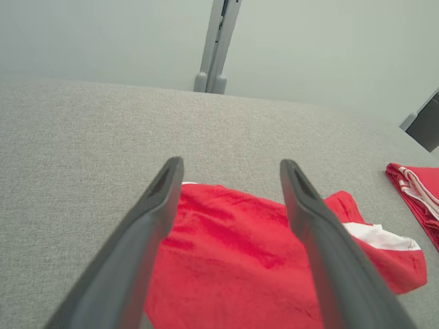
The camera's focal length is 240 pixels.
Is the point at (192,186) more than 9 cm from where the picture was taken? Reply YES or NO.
YES.
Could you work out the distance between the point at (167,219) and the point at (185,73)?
77.5 cm.
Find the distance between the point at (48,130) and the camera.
29.4 cm.
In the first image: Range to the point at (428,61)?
90.6 cm.
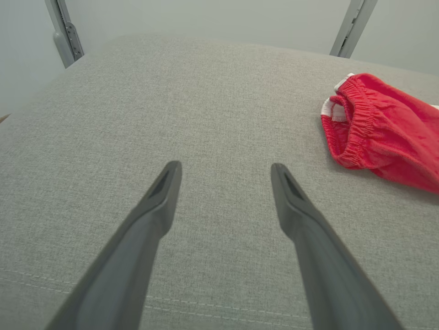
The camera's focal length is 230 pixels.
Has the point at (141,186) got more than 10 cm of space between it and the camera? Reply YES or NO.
YES.
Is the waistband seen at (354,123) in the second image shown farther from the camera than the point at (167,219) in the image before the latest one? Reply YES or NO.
YES.
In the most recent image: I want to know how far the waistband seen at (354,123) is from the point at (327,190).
6.8 cm.
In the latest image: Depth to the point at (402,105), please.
21.0 cm.
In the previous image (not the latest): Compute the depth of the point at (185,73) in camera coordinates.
78.7 cm.
